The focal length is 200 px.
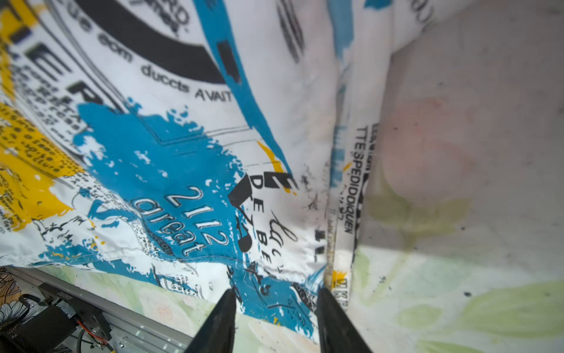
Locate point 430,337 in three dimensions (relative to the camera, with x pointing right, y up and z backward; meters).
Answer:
(0.090, -0.083, -0.116)

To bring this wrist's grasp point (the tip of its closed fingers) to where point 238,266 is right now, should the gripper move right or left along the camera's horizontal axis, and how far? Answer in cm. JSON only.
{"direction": "left", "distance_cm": 2.8}

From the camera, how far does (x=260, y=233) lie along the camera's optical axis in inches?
4.72

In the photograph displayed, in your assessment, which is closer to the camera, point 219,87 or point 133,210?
point 219,87

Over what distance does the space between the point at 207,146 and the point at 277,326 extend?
154 mm

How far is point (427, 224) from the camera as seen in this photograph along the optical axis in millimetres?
94

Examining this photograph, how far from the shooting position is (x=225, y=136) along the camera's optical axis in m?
0.080

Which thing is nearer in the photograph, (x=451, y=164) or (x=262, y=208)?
(x=451, y=164)

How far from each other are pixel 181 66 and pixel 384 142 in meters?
0.084

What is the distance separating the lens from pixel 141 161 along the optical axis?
9.2 centimetres

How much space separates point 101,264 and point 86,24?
208 mm

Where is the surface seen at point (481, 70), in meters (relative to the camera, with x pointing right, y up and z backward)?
(0.071, 0.038, -0.069)

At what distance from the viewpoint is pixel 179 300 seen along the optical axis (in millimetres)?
214

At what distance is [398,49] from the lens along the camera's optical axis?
7.3 centimetres

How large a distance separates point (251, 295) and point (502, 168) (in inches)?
6.33

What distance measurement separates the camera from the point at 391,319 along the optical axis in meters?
0.121

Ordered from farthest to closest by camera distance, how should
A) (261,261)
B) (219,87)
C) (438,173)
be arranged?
(261,261), (438,173), (219,87)

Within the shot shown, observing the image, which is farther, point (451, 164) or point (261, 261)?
point (261, 261)

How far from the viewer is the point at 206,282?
0.168m

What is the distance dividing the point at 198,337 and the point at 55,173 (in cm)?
13.6

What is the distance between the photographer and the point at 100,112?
2.98 inches

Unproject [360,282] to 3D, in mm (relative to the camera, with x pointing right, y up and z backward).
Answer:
(51, -54, -120)

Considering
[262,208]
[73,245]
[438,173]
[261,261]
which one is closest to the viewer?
[438,173]

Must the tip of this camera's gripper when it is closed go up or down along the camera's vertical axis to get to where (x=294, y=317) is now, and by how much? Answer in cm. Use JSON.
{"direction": "down", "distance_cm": 4.2}

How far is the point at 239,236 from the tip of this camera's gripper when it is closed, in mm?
45

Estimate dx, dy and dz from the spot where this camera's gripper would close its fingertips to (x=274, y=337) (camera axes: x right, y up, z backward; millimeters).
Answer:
(-1, -74, -79)

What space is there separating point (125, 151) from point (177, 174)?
0.076ft
